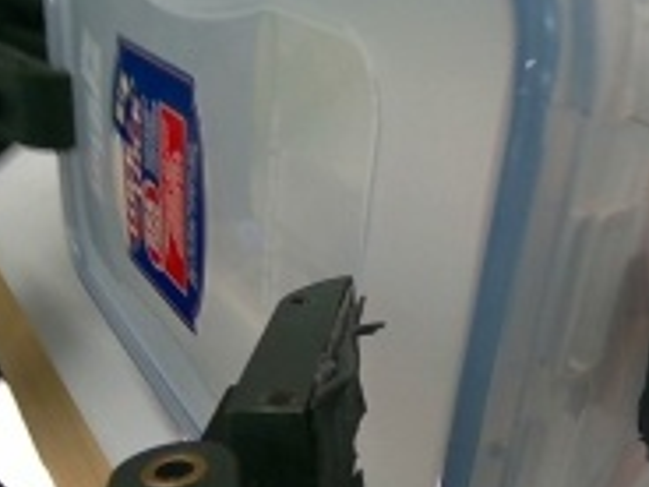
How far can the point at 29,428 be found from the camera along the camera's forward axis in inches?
13.16

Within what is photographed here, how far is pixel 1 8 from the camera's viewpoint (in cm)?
28.1

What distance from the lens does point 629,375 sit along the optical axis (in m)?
0.103

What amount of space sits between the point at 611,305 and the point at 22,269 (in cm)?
38.0

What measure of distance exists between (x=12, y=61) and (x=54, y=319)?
0.545 feet

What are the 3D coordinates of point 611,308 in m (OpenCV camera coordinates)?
(0.036, 0.008, 0.092)

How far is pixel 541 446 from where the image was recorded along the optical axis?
0.309ft

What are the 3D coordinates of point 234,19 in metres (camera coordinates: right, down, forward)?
(-0.017, -0.045, 0.163)

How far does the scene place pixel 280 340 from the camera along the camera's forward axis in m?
0.082

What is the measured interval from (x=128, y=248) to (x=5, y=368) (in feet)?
0.560

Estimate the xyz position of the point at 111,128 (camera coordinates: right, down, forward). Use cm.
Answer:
(-6.0, -3.2, 23.4)

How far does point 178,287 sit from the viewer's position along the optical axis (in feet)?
0.708

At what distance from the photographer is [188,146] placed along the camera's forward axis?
0.193m

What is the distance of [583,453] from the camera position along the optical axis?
3.99 inches

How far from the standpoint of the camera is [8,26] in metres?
0.284
